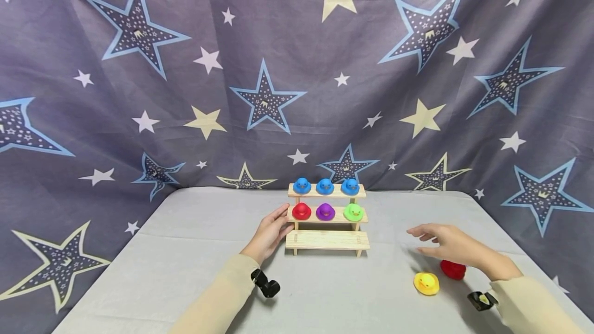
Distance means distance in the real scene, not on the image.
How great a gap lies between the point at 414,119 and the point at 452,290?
0.458 m

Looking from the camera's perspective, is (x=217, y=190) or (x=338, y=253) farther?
(x=217, y=190)

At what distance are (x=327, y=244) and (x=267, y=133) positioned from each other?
13.83 inches

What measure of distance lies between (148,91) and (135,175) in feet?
0.810

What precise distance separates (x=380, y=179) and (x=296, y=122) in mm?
351

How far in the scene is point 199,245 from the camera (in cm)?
57.7

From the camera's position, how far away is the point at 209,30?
1.654 ft

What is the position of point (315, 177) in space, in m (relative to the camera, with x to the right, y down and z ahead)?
(0.040, 0.036, 0.732)

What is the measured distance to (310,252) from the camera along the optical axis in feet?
1.823

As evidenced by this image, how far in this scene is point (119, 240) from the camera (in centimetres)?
57.9

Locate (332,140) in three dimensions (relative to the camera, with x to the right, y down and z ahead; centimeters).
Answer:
(8.2, -8.1, 61.5)

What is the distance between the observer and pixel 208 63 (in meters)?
0.544

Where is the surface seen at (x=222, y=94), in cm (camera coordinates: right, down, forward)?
(-21.1, -21.3, 59.3)

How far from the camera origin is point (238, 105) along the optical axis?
1.929 ft

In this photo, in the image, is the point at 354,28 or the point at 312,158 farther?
the point at 312,158

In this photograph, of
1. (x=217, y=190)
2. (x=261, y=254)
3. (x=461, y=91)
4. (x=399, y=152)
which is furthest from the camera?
(x=217, y=190)

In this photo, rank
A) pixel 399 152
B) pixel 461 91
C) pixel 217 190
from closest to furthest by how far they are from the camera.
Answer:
pixel 461 91, pixel 399 152, pixel 217 190

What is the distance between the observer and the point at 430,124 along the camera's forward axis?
1.923ft

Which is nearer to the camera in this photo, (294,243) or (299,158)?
(294,243)

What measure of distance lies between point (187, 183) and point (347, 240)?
586 millimetres

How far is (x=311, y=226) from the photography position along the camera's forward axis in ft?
2.070

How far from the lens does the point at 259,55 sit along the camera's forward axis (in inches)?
19.57

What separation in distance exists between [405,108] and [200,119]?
1.868ft
